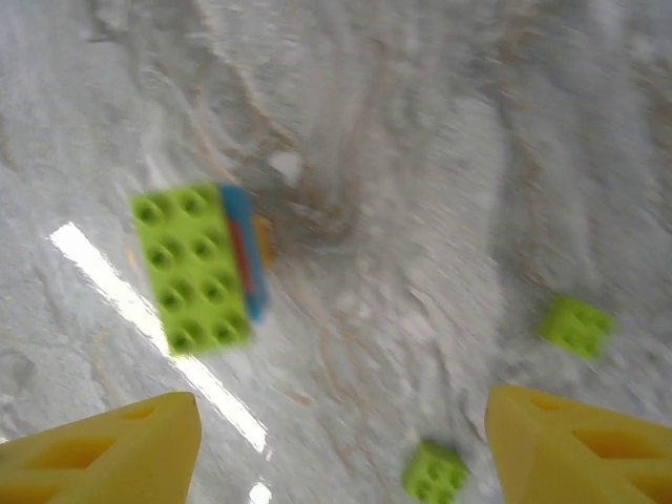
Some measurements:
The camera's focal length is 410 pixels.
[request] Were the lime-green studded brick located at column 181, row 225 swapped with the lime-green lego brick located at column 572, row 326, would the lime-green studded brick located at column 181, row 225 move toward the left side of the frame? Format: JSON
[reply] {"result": "no"}
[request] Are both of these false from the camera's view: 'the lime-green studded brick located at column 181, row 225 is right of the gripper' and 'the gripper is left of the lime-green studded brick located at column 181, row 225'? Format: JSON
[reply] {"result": "yes"}
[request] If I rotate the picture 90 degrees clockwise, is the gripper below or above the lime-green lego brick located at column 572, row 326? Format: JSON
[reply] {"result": "above"}
